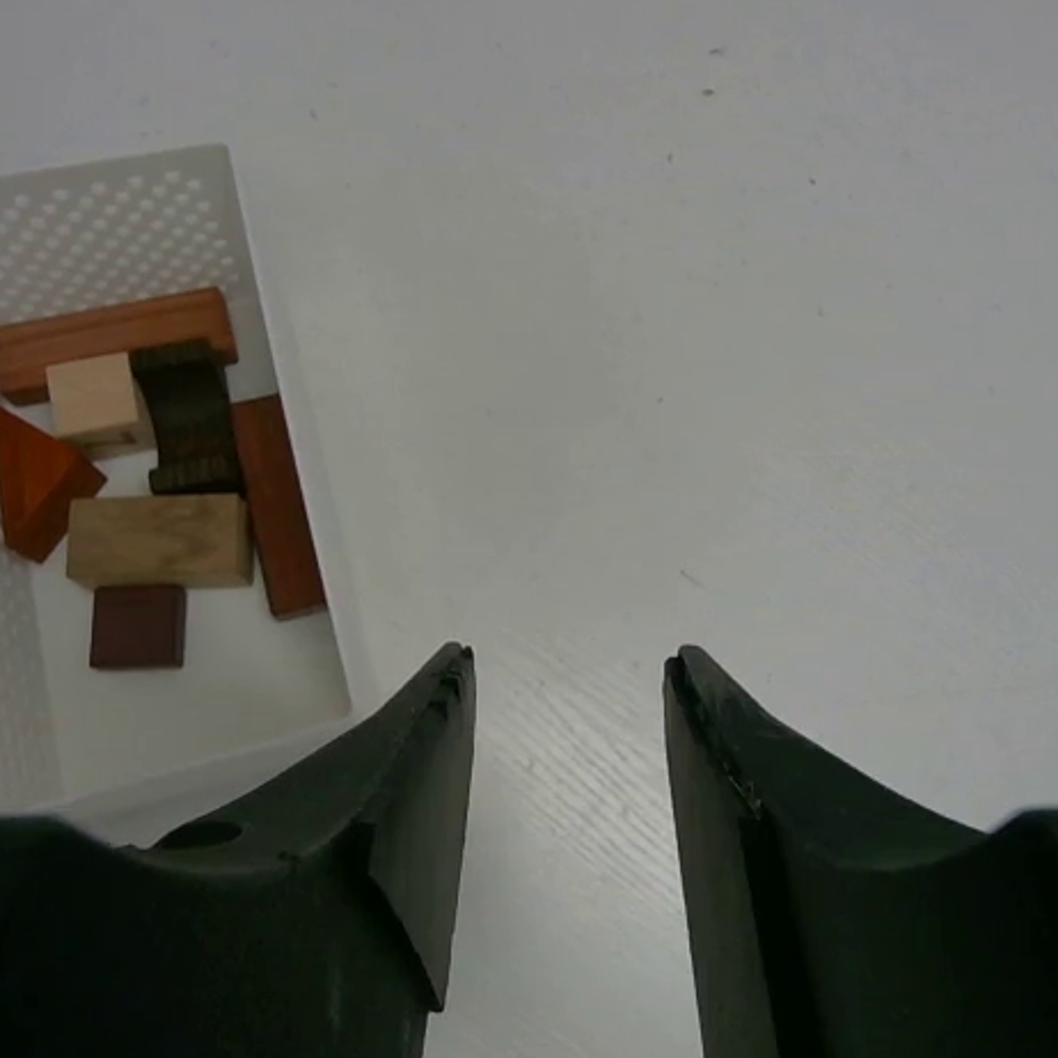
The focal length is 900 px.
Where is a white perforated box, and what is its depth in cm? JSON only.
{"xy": [5, 722], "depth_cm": 29.1}
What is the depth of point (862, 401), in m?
0.413
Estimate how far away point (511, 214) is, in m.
0.416
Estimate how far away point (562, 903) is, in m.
0.335
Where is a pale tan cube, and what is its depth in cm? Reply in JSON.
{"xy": [101, 417], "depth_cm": 32.6}
